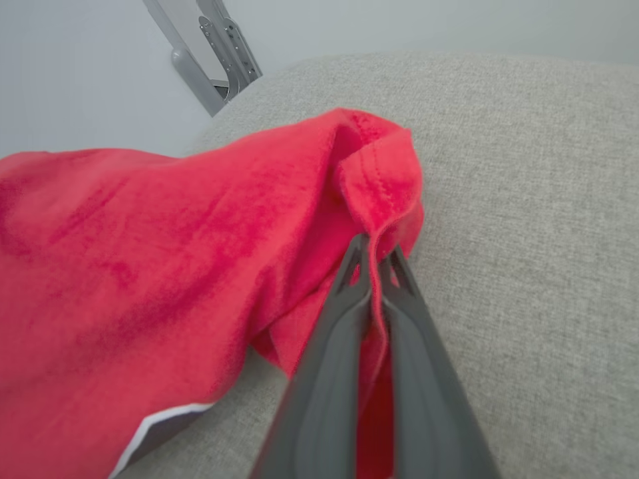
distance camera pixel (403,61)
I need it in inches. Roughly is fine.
about 8 inches
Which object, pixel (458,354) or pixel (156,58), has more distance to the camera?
pixel (156,58)
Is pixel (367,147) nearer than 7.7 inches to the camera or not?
yes
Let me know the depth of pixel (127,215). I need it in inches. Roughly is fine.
about 5 inches
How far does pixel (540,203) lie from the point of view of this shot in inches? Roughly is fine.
about 5 inches
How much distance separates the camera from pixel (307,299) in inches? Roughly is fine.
about 5 inches
